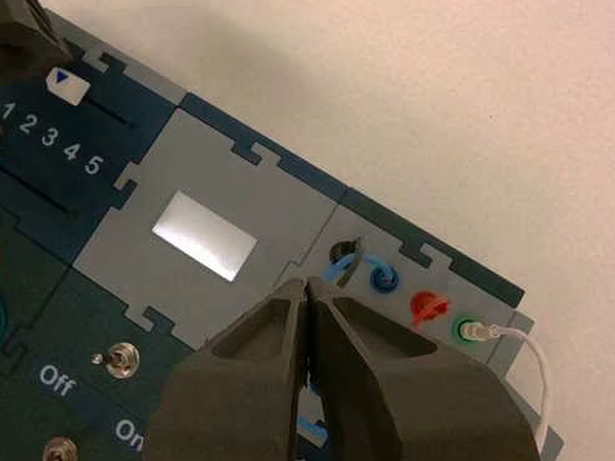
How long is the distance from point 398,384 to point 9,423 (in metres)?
0.244

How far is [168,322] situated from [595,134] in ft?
0.977

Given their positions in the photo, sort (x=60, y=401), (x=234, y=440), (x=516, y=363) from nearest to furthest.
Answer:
(x=234, y=440)
(x=60, y=401)
(x=516, y=363)

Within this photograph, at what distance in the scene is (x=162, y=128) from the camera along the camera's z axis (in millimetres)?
270

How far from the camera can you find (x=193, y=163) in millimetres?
267

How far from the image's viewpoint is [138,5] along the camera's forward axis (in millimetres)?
369

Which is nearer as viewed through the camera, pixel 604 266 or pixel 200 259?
pixel 200 259

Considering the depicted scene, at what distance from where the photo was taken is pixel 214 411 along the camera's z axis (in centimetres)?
7.2

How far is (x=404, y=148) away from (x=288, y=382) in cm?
29.3

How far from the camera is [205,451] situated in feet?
0.228

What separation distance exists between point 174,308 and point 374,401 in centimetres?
19.5

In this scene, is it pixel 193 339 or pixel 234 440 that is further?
pixel 193 339

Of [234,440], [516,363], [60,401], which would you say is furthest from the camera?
[516,363]

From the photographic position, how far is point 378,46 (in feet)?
1.200

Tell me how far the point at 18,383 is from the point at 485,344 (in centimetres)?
22.6

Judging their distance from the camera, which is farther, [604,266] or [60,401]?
[604,266]

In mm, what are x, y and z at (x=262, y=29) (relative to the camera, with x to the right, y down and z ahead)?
(-32, -143, 367)

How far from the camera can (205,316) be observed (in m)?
0.257

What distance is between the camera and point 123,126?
26.9cm

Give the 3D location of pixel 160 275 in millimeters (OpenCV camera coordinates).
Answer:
(-73, 22, 260)

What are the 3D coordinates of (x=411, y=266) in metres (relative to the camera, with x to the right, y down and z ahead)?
(0.050, 0.017, 0.260)

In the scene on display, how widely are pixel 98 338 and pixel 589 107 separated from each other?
0.337 metres

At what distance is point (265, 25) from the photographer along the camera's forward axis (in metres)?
0.367
